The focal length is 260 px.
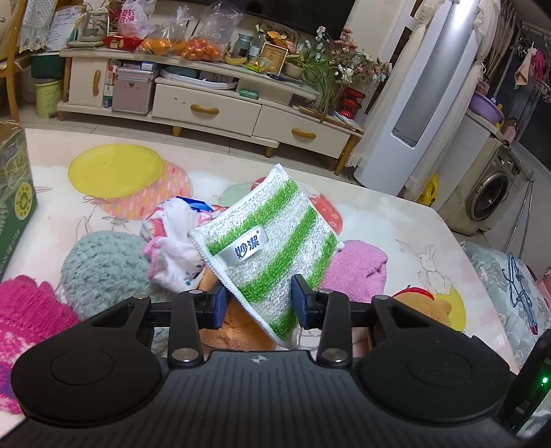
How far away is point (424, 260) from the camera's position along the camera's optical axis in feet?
1.369

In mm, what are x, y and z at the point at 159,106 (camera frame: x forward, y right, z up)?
(1131, -477, 614)

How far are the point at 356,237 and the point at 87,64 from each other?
5.067ft

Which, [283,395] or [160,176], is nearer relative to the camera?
[283,395]

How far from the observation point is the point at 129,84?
1.069m

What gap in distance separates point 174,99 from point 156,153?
931 millimetres

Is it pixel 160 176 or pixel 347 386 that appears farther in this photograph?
pixel 160 176

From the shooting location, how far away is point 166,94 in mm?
1096

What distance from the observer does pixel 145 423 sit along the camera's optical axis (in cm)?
3.9

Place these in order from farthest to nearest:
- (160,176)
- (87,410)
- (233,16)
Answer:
1. (233,16)
2. (160,176)
3. (87,410)

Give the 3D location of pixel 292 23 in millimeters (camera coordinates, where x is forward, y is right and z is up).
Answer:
(1016, 187, 1051)

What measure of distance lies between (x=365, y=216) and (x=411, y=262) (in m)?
0.122

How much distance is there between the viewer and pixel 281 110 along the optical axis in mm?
1193

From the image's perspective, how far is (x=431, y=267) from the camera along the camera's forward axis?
0.409m

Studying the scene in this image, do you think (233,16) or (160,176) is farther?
(233,16)

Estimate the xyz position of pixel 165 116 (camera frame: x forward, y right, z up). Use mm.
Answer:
(1170, -455, 568)

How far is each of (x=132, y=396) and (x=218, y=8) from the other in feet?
4.882

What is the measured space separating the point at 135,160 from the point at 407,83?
1.500m

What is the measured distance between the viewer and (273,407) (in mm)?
47

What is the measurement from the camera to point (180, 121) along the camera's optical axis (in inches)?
46.91

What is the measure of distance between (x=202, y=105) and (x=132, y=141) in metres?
0.891

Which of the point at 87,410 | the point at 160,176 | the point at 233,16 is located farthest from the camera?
the point at 233,16

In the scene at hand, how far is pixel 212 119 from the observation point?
3.913ft
